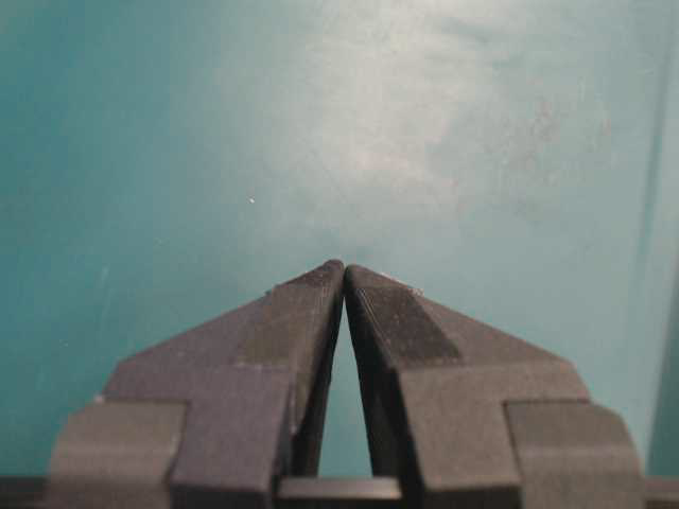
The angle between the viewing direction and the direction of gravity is 35°.
